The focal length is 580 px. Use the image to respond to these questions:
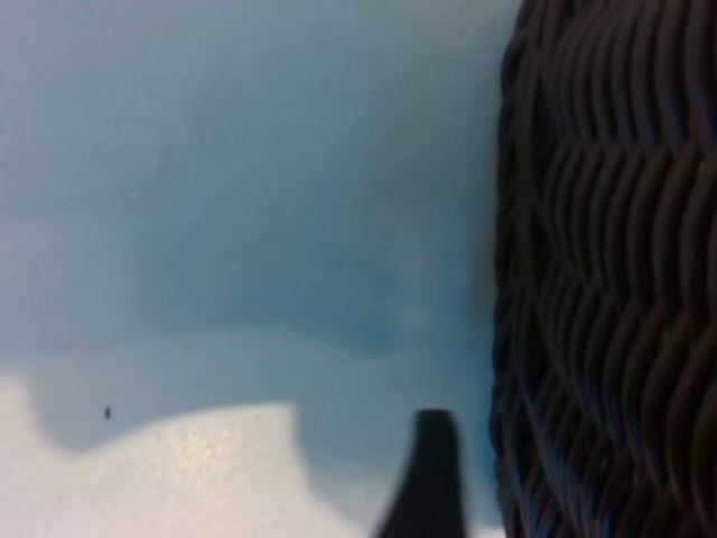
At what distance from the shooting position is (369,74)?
128mm

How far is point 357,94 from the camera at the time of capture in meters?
0.13

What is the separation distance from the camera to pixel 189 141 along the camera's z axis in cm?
12.4

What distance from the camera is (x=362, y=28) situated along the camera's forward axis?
125 millimetres

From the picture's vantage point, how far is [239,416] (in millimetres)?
143

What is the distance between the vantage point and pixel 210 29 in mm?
120
